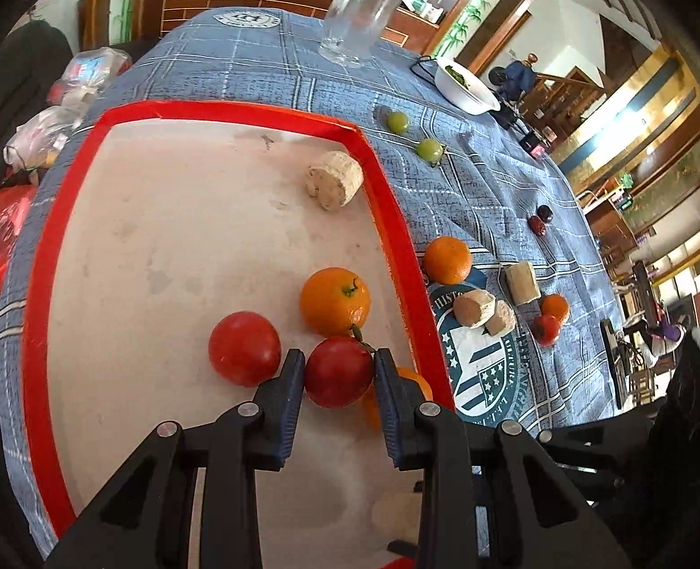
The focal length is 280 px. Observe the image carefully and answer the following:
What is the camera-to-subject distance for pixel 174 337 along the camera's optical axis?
0.112 m

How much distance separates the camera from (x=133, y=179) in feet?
0.413

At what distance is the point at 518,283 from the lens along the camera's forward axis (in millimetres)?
225

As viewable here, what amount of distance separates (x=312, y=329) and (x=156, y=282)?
8.6 cm

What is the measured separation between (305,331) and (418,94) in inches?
16.59

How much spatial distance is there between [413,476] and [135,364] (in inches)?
6.32

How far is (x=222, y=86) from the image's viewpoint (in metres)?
0.183

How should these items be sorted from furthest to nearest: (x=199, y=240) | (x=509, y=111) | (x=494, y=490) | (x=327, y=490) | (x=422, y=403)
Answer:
1. (x=509, y=111)
2. (x=199, y=240)
3. (x=327, y=490)
4. (x=422, y=403)
5. (x=494, y=490)

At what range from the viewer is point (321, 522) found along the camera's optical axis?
101 millimetres

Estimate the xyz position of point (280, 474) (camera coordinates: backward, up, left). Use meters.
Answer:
(-0.106, -0.090, 0.032)

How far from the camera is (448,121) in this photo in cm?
30.2

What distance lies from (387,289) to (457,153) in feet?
0.736

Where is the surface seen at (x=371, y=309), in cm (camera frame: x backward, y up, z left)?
(-16.6, -1.5, -1.3)

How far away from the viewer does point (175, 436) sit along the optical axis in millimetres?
59

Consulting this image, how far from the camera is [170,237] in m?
0.129

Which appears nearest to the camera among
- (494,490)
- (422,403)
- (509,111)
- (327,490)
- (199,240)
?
(494,490)

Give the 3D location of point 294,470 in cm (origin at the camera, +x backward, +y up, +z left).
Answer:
(-11.0, -9.0, 2.6)

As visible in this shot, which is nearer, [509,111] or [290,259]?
[290,259]

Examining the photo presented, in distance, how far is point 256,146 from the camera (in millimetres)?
180

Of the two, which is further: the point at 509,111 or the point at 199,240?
the point at 509,111

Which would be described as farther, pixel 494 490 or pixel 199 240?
pixel 199 240

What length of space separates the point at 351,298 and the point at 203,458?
0.091 meters

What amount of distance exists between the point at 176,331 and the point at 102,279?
5.3 cm
